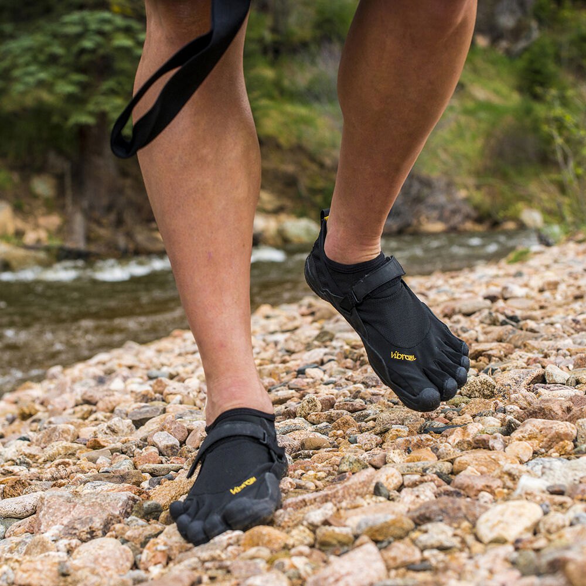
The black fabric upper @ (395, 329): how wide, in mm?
93mm
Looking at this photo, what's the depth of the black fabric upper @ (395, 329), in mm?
1137mm
